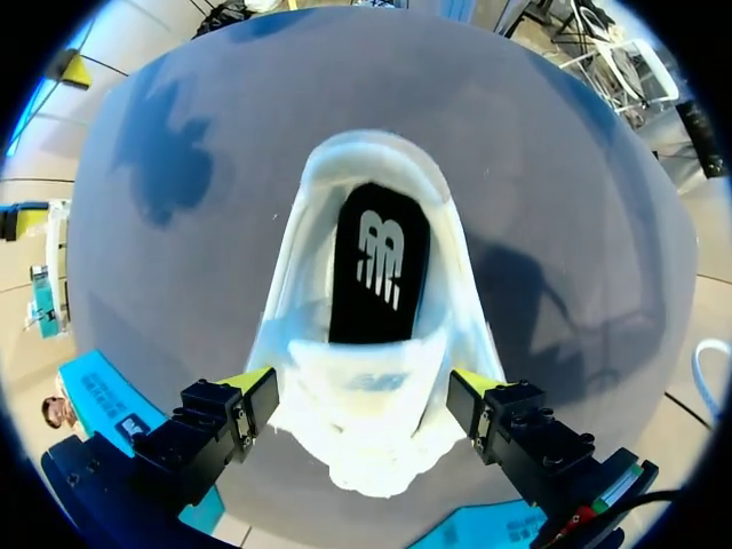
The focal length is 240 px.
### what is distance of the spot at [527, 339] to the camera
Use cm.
18.4cm.

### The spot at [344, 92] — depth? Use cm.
17.2cm.

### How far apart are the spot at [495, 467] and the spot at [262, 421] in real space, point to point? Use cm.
30.5cm.

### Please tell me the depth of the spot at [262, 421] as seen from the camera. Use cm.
8.2cm.

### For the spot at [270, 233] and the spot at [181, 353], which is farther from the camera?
The spot at [181, 353].

